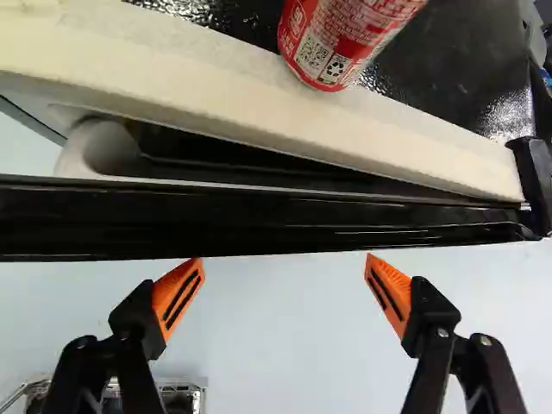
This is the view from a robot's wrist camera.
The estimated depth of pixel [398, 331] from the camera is 12.8 centimetres.
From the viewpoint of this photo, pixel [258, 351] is 88.3 centimetres away.
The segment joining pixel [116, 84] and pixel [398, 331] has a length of 20.5 centimetres.
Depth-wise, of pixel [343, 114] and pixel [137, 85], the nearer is pixel [137, 85].
